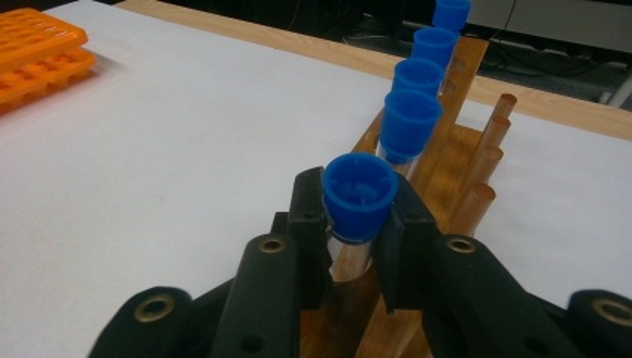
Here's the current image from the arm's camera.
Prompt: Which way must the camera pan, left or right, for the blue-capped tube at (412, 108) to leave the frame without ever passing the middle?
a) left
b) right
Response: a

Prompt: Moving your eyes downward from the top of the picture, which do you hit first: the blue cap at (358, 176) or the blue-capped tube?
a) the blue cap
b) the blue-capped tube
Response: b

